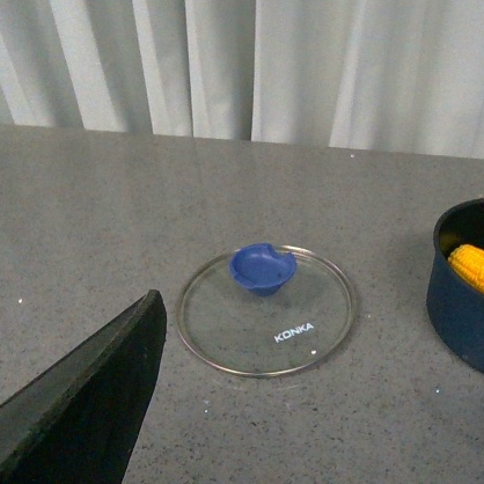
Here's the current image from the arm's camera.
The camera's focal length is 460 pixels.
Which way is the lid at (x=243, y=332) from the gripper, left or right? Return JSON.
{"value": "left"}
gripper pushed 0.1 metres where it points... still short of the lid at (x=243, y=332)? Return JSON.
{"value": true}
